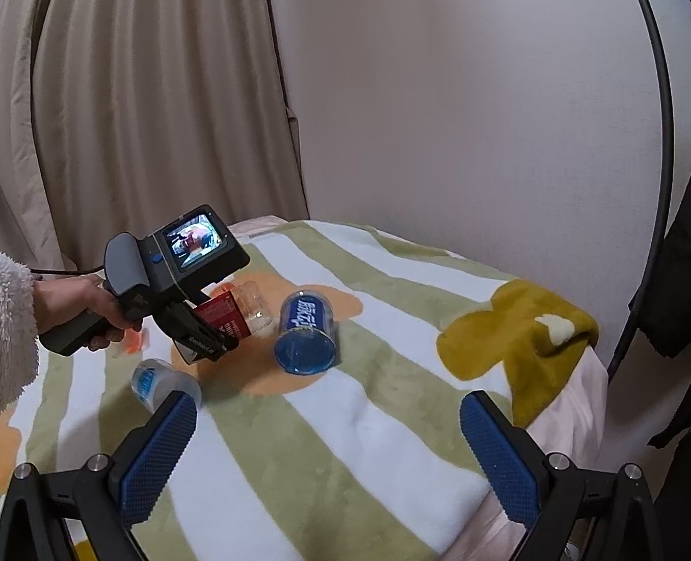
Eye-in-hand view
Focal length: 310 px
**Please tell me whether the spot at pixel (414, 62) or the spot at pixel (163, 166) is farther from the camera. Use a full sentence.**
Measured from the camera, the farther of the spot at pixel (414, 62) and the spot at pixel (163, 166) is the spot at pixel (163, 166).

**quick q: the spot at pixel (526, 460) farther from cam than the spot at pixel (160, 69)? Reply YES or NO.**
NO.

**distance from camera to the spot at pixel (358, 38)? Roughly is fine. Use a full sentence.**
As far as I can tell, the spot at pixel (358, 38) is 67 centimeters from the camera.

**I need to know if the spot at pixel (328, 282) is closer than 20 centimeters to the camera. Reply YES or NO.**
NO.

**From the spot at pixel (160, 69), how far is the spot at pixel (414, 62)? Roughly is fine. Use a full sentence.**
Taking depth into account, the spot at pixel (160, 69) and the spot at pixel (414, 62) are 86 centimeters apart.

